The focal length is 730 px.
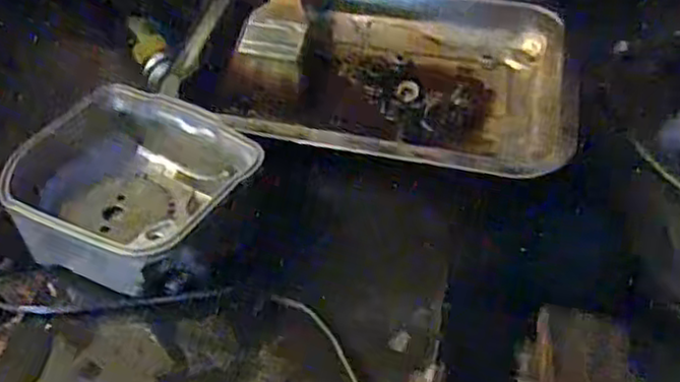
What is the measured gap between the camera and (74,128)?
0.425 metres

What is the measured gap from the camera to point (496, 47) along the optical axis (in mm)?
540

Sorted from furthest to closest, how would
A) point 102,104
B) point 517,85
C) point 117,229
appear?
point 517,85 → point 102,104 → point 117,229

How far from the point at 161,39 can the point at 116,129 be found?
0.073 m

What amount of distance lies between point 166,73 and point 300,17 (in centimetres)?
10.7

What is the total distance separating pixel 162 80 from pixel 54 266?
137mm

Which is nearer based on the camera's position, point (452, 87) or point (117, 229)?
point (117, 229)

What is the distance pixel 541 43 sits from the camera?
52.7cm

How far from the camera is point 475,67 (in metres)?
0.527

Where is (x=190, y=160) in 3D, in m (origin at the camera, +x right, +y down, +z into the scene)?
(-0.096, -0.020, 0.465)

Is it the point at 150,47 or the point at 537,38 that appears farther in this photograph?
the point at 537,38

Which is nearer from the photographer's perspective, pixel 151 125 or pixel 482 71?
pixel 151 125

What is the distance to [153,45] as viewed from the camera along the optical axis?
472 millimetres

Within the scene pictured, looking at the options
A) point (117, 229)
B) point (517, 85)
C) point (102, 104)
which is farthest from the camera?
point (517, 85)

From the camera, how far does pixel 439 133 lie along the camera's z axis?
0.474 metres

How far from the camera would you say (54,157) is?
16.17 inches

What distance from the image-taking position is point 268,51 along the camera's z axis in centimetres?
50.5

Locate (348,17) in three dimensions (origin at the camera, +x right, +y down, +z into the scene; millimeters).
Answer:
(6, -133, 560)

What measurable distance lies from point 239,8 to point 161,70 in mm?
89

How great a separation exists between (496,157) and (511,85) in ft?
0.246

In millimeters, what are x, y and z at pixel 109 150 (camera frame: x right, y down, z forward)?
(-139, -24, 436)

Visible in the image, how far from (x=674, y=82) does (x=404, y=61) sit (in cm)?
28.0

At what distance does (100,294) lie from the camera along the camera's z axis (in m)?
0.394
